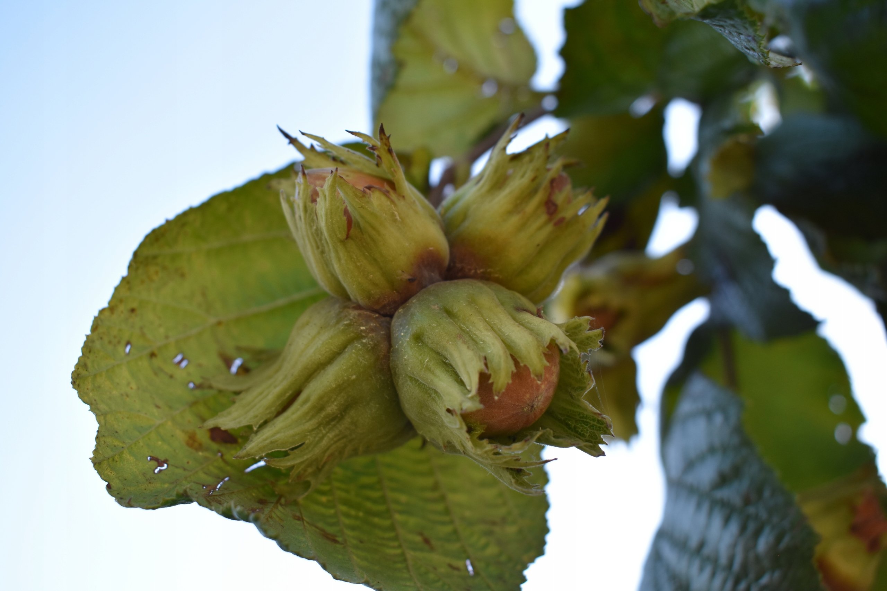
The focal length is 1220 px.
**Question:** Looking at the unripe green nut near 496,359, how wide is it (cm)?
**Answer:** approximately 2.4cm

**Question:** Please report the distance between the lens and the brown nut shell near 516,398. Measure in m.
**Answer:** approximately 0.166m

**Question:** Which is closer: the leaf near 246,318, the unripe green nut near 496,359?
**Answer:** the unripe green nut

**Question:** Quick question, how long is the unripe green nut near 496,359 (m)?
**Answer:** approximately 0.034m

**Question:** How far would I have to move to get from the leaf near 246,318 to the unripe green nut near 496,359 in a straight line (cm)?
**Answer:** approximately 6.7cm

